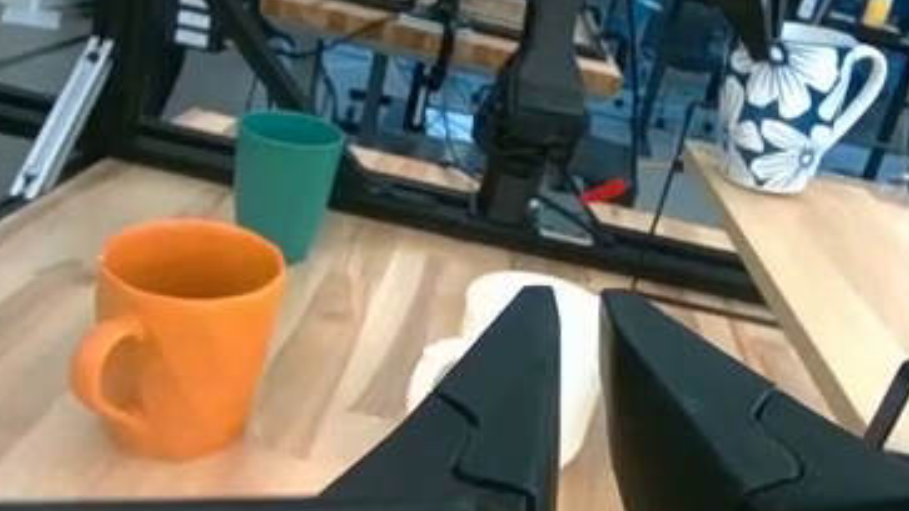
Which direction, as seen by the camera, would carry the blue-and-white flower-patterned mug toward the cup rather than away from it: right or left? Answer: Left
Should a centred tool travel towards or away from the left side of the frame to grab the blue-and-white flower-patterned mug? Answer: Away from
